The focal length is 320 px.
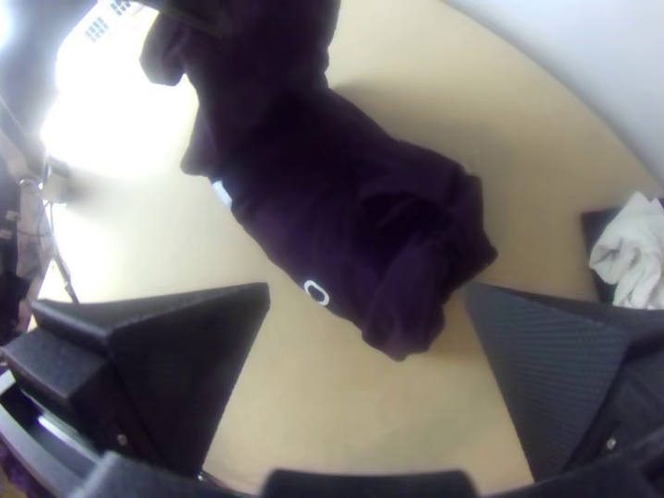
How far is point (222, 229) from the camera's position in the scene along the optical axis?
369mm

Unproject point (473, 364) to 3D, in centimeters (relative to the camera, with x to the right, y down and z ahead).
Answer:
(15.0, 13.2, 30.7)

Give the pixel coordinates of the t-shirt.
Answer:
(351, 202)

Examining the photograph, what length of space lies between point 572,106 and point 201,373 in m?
0.489

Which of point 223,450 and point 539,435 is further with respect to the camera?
point 223,450

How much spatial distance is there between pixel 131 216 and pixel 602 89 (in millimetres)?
772

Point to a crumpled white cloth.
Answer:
(652, 253)

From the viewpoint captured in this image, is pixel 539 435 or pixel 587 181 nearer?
pixel 539 435

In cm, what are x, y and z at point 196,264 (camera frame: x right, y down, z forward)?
(-16.9, 2.2, 37.0)

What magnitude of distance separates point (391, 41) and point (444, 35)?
79 millimetres

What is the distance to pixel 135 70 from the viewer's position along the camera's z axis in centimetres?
44.0

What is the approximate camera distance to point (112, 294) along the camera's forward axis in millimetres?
391

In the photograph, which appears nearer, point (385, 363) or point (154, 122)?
point (385, 363)

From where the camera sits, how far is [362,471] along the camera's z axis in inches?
12.31

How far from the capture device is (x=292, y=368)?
339 mm

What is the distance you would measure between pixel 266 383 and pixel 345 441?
0.372 feet

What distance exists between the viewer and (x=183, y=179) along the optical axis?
0.387 metres

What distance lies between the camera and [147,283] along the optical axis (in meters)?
0.381

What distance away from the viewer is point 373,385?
0.323 meters
